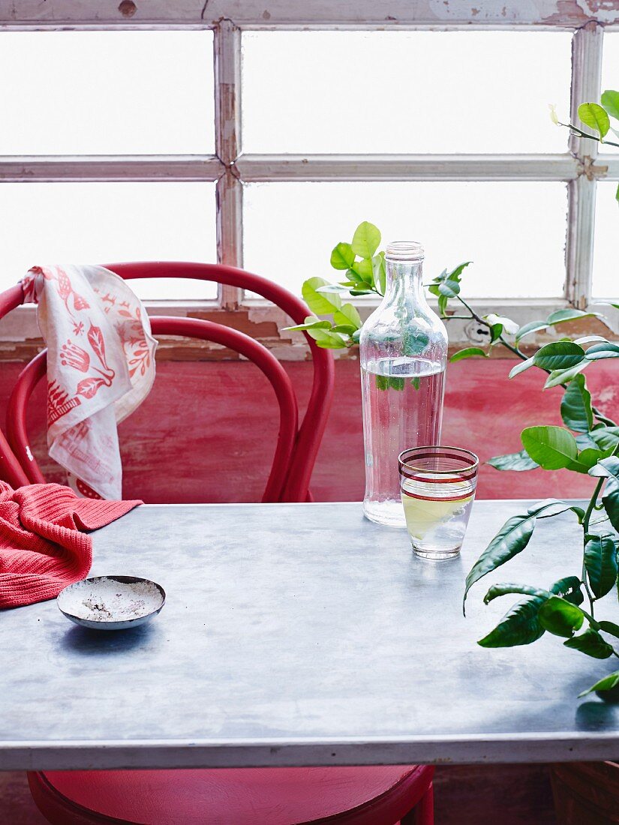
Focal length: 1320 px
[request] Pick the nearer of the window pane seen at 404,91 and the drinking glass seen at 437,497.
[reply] drinking glass
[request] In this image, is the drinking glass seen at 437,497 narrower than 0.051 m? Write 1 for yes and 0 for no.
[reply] 0
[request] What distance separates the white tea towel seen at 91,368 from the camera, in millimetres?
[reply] 1629
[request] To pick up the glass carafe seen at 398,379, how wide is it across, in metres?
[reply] 0.085
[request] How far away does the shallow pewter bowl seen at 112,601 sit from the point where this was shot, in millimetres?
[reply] 1158
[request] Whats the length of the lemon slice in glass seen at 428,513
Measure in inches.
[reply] 2.6
